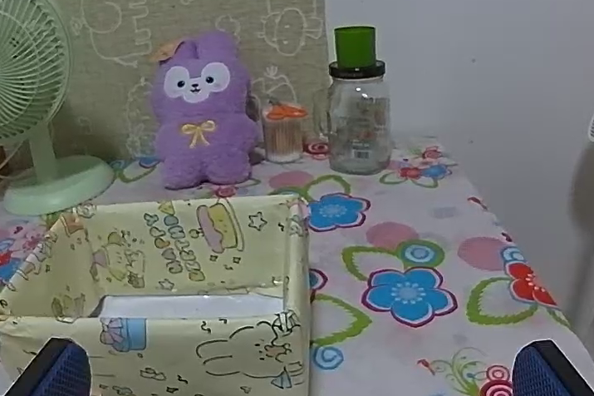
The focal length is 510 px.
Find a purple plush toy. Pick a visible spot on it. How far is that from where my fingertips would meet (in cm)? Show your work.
Where the fingertips would meet: at (304, 339), depth ≈ 12.9 cm
Purple plush toy: at (205, 116), depth ≈ 64.5 cm
Forward = object depth - fingertip depth = 64.5 - 12.9 = 51.6 cm
Right of the fingertips ≈ -12.2 cm
Down from the fingertips ≈ -14.2 cm
Total distance = √(forward² + right² + down²) = √(51.6² + (-12.2)² + (-14.2)²) = 54.9 cm
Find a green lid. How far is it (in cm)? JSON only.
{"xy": [355, 47], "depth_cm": 60.2}
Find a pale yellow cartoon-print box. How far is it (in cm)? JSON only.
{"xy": [213, 361], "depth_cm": 26.8}
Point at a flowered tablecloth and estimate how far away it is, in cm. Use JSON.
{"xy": [429, 294], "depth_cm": 42.3}
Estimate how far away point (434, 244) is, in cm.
49.5
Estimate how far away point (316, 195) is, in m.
0.615
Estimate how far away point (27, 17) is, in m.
0.497
